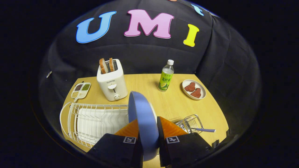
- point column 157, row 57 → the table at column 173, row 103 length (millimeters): 412
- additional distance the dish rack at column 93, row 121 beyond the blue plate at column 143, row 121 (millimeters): 149
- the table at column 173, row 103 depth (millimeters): 398
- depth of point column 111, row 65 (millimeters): 294
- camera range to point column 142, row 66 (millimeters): 589
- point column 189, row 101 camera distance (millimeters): 417
